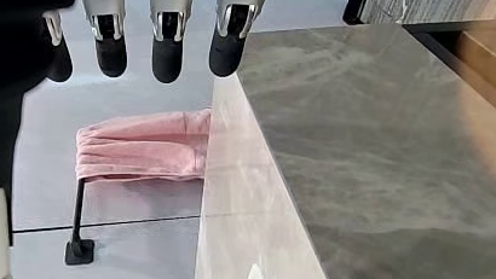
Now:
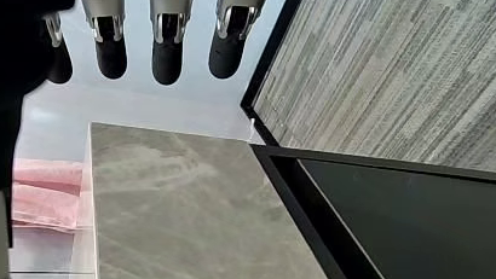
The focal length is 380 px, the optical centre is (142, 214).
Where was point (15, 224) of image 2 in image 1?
[130, 177]
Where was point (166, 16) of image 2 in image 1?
on the gripper
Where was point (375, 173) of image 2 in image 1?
out of view
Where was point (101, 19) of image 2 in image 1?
on the gripper
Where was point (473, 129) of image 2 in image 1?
out of view
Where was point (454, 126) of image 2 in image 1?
out of view
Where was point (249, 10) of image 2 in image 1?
on the gripper
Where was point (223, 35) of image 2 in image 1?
on the gripper
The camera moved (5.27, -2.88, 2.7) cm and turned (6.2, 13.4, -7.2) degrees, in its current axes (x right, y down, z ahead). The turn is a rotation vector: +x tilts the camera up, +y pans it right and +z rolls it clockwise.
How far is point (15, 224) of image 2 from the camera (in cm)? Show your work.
Same point in image 1: (130, 177)
Lens distortion: small
Corrected for the turn = (130, 177) rotated by (-6.2, -13.4, 7.2) degrees = (41, 211)
Disparity in x = 41 - 15 = 26 px
Pixels from centre = 41 - 142 = -101 px
Depth = (focal length * move right - pixels from centre * move ahead) / disparity = (380 * 5.27 - (-101) * 2.7) / 26 = (2002.6 - (-272.7)) / 26 = 2275.3 / 26 = 87.5 cm
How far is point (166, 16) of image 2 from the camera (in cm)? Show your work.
Same point in image 1: it moves with the camera, so can't triangulate
Depth: about 15.0 cm
